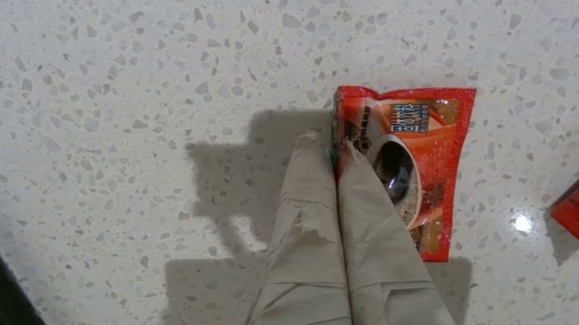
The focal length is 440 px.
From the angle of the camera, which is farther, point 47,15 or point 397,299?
point 47,15

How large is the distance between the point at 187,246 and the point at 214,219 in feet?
0.048

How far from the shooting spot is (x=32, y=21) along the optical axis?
0.431 ft

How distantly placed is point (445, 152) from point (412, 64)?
28 millimetres

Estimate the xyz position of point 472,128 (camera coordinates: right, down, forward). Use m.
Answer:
(0.058, -0.011, 0.139)

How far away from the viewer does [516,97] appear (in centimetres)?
13.6

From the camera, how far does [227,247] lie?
15.2 centimetres

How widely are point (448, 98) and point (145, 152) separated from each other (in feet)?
0.319

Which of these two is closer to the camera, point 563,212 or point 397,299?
point 397,299

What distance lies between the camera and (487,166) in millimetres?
143

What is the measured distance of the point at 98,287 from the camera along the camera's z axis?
0.522 feet

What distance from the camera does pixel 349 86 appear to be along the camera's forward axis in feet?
0.443

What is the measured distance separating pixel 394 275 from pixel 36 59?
0.122 metres

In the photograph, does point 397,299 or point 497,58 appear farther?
point 497,58

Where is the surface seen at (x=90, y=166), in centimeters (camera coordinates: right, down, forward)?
(-6.6, 0.1, 14.6)

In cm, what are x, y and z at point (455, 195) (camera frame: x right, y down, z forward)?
(5.6, 1.1, 14.6)

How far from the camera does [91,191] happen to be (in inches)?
5.85

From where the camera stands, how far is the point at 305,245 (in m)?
0.094

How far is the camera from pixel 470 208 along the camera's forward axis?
14.7 centimetres

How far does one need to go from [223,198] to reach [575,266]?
0.127 m

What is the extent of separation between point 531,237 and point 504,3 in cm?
7.9
